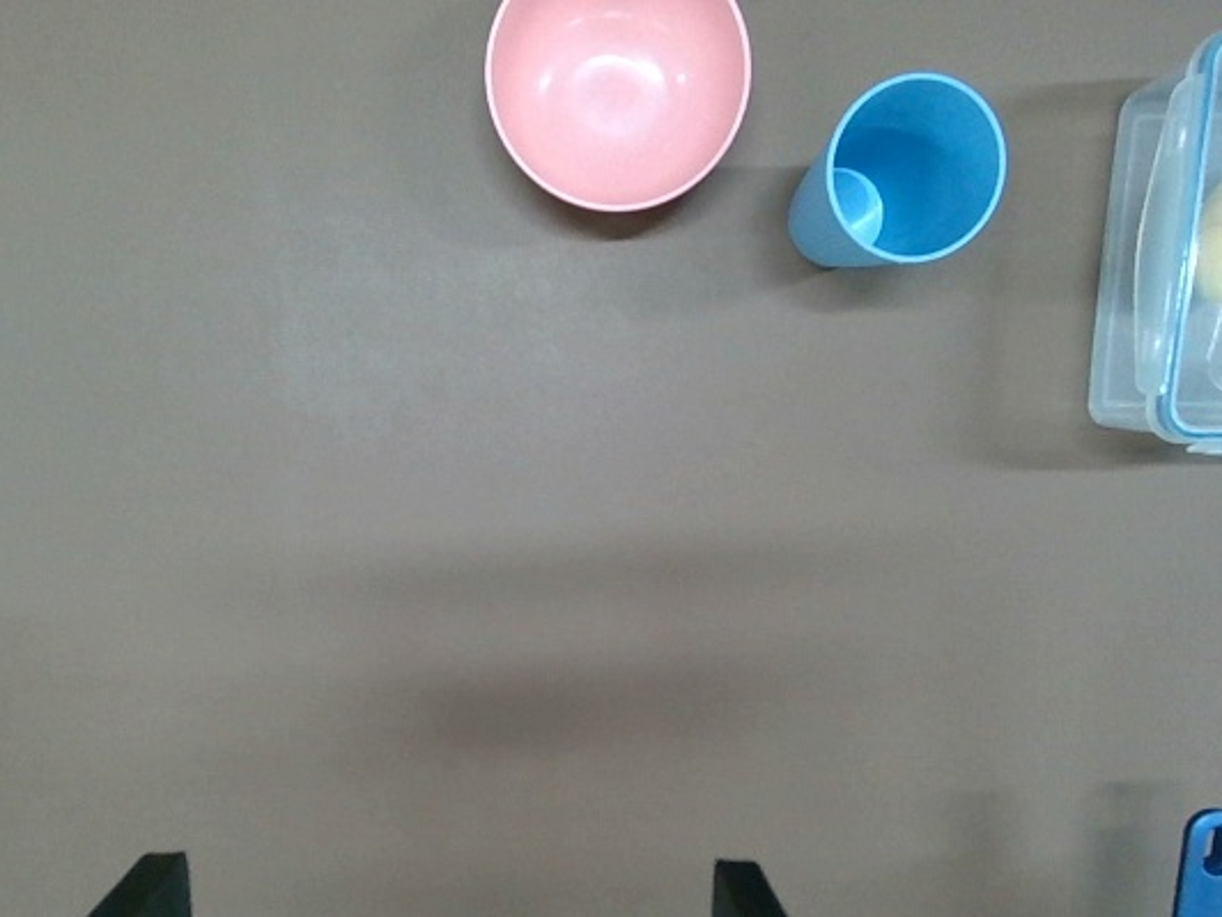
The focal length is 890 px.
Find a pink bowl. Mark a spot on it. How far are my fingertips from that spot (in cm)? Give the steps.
Where the fingertips would meet: pixel (459, 879), depth ≈ 16.4 cm
Pink bowl: pixel (616, 97), depth ≈ 48.8 cm
Forward = object depth − fingertip depth = 48.8 − 16.4 = 32.4 cm
Right of the fingertips ≈ 6.5 cm
Down from the fingertips ≈ -31.3 cm
Distance = √(forward² + right² + down²) = √(32.4² + 6.5² + (-31.3)²) = 45.5 cm
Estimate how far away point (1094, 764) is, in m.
0.567
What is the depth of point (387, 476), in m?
0.534
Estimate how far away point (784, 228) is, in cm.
51.2
